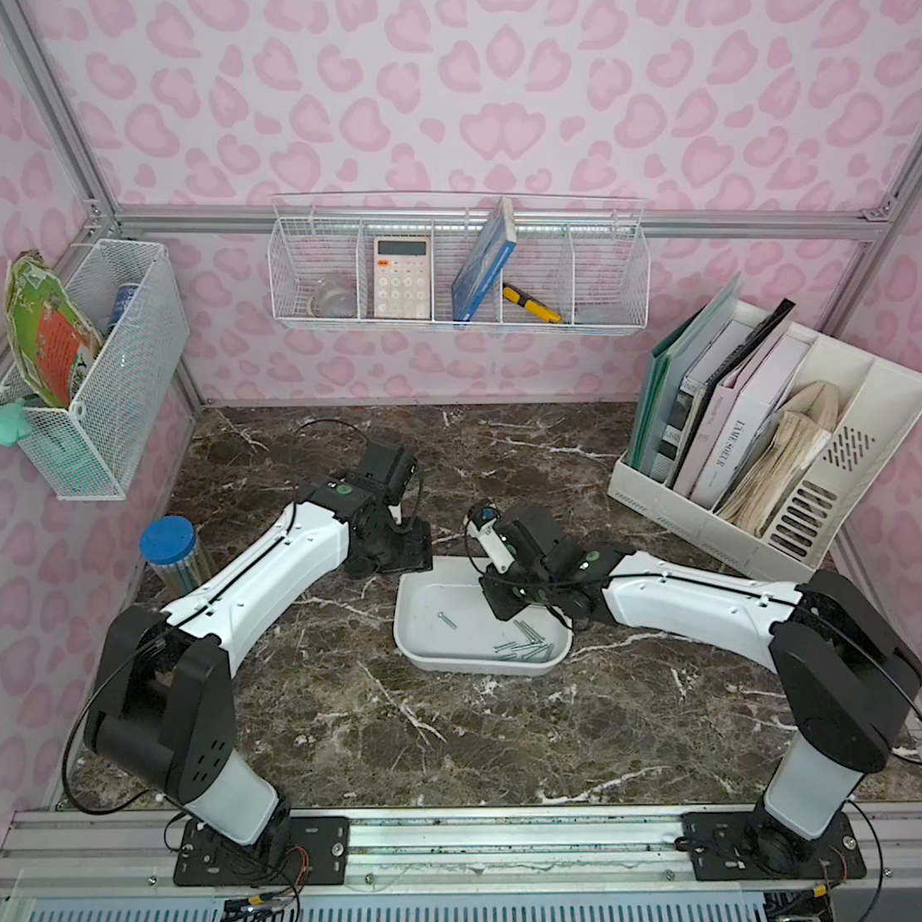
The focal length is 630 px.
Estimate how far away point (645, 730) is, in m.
0.839
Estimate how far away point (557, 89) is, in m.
0.853
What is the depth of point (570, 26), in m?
0.798
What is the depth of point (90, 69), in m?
0.822
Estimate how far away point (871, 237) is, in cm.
98.1
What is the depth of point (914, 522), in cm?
96.0
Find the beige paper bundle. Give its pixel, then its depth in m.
(802, 431), 0.882 m
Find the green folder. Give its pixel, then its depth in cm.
(669, 362), 84.2 cm
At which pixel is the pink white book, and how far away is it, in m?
(756, 384), 0.889 m
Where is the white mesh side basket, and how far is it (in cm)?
(92, 446), 74.3 cm
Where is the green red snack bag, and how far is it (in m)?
(50, 334), 0.768 m
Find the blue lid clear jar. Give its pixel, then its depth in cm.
(167, 542), 79.4 cm
